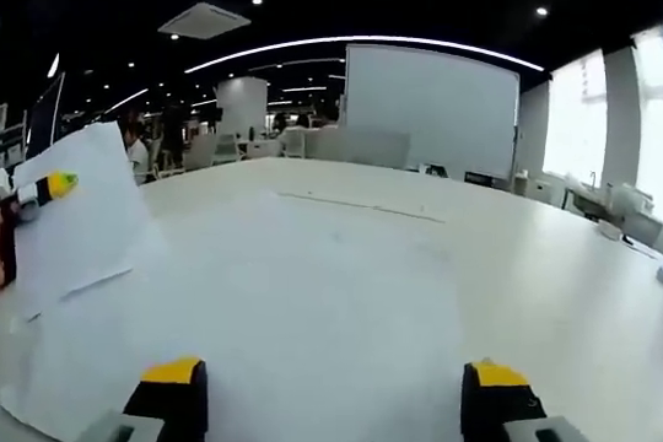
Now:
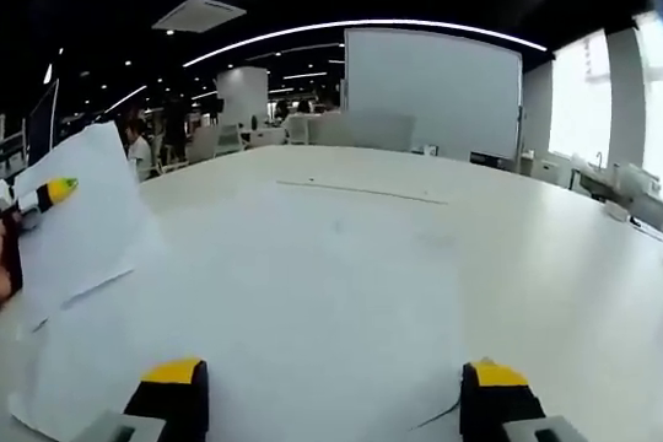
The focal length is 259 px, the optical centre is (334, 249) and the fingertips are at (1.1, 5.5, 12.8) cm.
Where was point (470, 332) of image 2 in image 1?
[463, 345]
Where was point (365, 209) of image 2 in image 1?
[358, 224]
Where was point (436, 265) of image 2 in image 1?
[428, 281]
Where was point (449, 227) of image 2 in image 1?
[442, 244]
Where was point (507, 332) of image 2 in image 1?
[501, 346]
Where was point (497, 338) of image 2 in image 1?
[493, 346]
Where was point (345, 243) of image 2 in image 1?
[343, 254]
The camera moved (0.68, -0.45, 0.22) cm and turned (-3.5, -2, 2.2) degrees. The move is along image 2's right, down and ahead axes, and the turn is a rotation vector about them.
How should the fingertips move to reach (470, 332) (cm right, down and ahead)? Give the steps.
Match in image 1: (463, 345)
Lens distortion: too large to triangulate
Estimated depth ~ 14.3 cm
Right of the camera ~ 8.7 cm
Down from the camera ~ 5.3 cm
From the fingertips = (right, down, depth) - fingertips = (8.7, 5.3, 14.3) - (1.1, 5.5, 12.8) = (7.6, -0.2, 1.5) cm
If I closed now, would that point be between the fingertips? no
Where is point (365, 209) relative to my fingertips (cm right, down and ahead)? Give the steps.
Match in image 1: (358, 224)
Lens distortion: small
Without the rotation = (358, 224) rotated by (3.5, 2, -2.2) degrees = (366, 207)
Parallax in y = 207 - 209 = -2 px, too small to triangulate
Estimated depth ~ 33.6 cm
Right of the camera = (x - centre x) * depth / focal length = (365 - 334) * 33.6 / 259 = 4.0 cm
Down from the camera = (y - centre y) * depth / focal length = (209 - 249) * 33.6 / 259 = -5.2 cm
From the fingertips = (right, down, depth) - fingertips = (4.0, -5.2, 33.6) - (1.1, 5.5, 12.8) = (2.9, -10.7, 20.8) cm
If I closed now, would that point be between the fingertips? no
